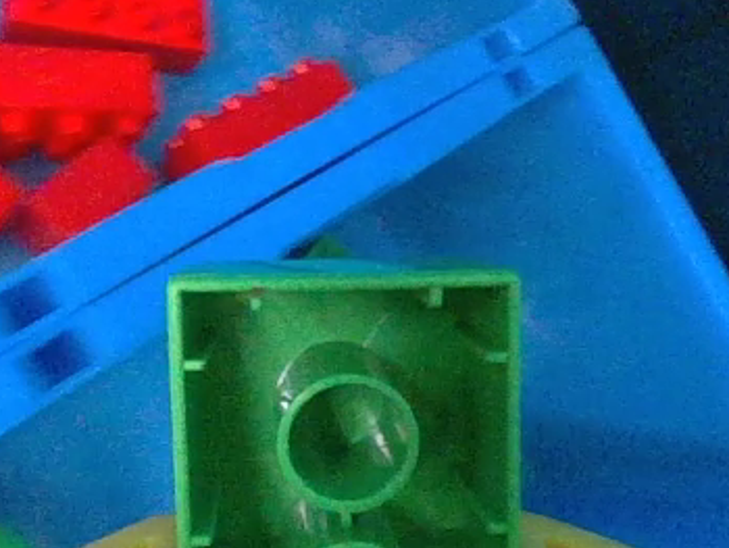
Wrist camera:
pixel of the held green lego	x=346, y=478
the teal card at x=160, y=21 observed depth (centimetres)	no teal card visible
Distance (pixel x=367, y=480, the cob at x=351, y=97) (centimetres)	no cob visible
